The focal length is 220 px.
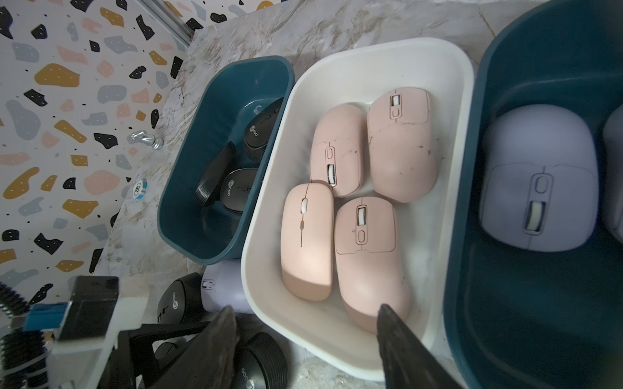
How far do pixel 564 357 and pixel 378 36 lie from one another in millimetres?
332

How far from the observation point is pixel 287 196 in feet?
0.789

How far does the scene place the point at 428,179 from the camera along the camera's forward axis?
7.52 inches

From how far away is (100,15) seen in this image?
1.530 ft

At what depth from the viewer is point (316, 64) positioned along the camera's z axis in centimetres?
23.1

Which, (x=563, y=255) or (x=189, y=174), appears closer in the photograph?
(x=563, y=255)

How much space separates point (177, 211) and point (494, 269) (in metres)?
0.358

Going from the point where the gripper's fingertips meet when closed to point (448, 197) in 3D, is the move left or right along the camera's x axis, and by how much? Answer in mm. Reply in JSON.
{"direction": "right", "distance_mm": 90}

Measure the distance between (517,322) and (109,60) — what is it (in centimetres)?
77.3

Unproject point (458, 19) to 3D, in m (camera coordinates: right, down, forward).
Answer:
(0.168, -0.179, 0.239)

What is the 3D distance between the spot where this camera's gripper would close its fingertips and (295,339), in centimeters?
8.2

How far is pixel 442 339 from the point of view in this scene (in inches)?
6.81

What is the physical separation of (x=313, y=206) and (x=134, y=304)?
0.528 ft

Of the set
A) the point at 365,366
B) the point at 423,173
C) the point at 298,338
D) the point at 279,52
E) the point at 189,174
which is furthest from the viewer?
the point at 279,52

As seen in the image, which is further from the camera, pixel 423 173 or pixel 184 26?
pixel 184 26

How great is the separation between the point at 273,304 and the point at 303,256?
0.047m

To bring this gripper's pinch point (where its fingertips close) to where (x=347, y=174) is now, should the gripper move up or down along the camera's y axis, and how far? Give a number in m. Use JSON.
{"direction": "up", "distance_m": 0.068}

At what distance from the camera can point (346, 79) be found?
0.238 m

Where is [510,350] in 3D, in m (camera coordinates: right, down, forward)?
(0.141, 0.101, 0.150)

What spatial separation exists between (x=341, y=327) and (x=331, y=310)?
2.2 centimetres

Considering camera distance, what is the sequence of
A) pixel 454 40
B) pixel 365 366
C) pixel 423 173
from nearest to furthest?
pixel 365 366 < pixel 423 173 < pixel 454 40

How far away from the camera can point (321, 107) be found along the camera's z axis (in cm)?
26.0

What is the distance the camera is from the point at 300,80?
23.4 centimetres

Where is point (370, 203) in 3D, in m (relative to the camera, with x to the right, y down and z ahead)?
(0.060, 0.008, 0.205)

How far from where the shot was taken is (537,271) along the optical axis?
0.508ft

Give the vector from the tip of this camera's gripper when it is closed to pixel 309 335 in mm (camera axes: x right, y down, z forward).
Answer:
(1, 49, 70)

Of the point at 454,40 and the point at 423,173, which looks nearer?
the point at 423,173
